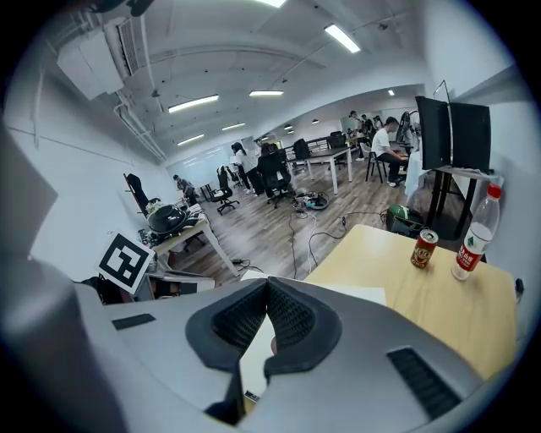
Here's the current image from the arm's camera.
farther from camera: the spot at pixel (310, 189) or the spot at pixel (303, 179)? Reply in plain English. -> When the spot at pixel (310, 189) and the spot at pixel (303, 179) are compared by camera distance, the farther is the spot at pixel (303, 179).
What's the depth of the spot at pixel (341, 185) in this frame? Answer in m. Reply in plain English. -> The spot at pixel (341, 185) sits 2.44 m from the camera.
Which is closer to the camera if you compare the spot at pixel (314, 258) and the spot at pixel (361, 217)? Reply in plain English. -> Of the spot at pixel (314, 258) and the spot at pixel (361, 217), the shallower in depth is the spot at pixel (314, 258).
Which is farther out, the spot at pixel (168, 152) or the spot at pixel (168, 121)? Reply in plain English. -> Between the spot at pixel (168, 152) and the spot at pixel (168, 121), the greater distance from the camera belongs to the spot at pixel (168, 152).
Distance from the spot at pixel (361, 217) to the spot at pixel (314, 258)? Answer in m. Reply in plain English. -> As the crow flies, the spot at pixel (314, 258) to the spot at pixel (361, 217) is 0.86 m.
